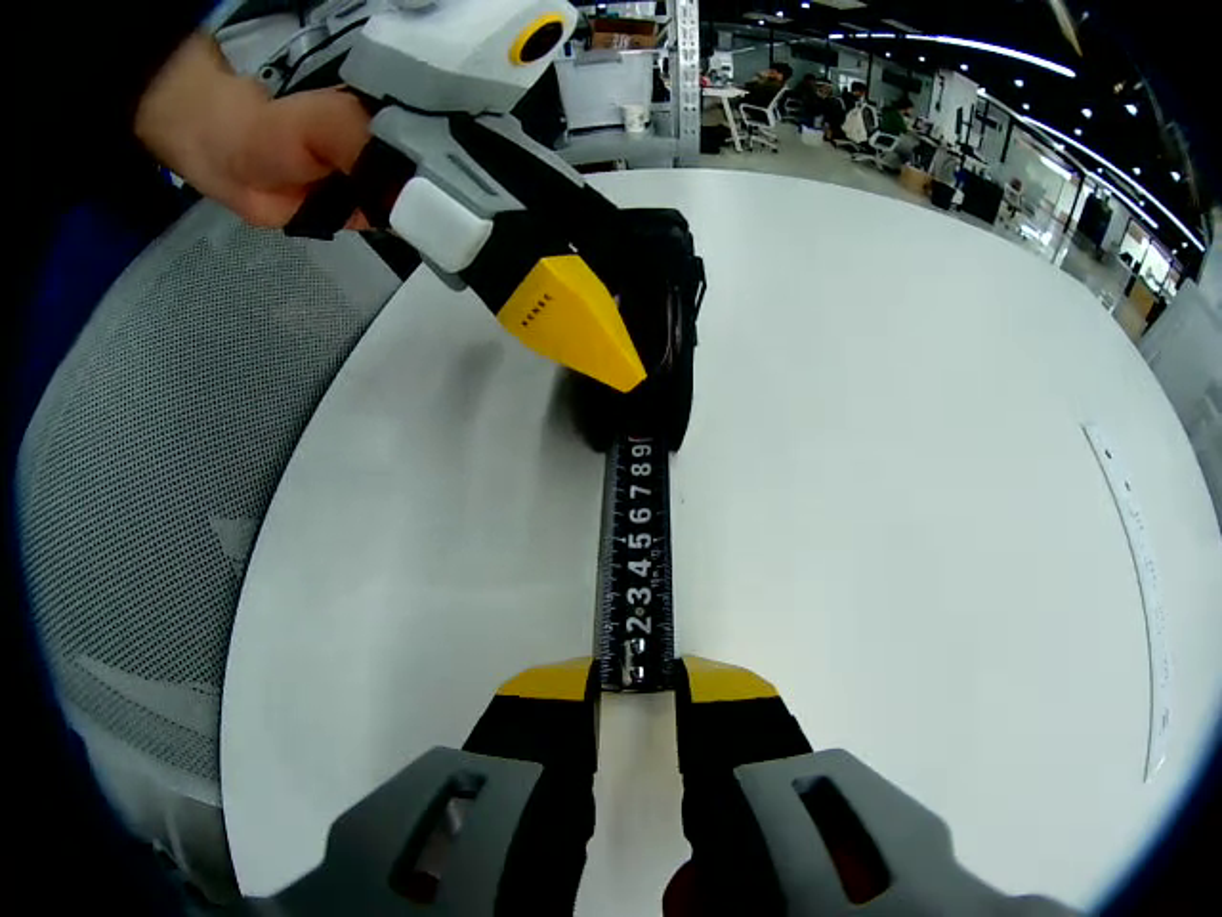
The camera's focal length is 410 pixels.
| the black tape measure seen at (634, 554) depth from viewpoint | 12.8 centimetres. |
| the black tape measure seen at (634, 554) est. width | 2.3 centimetres. |
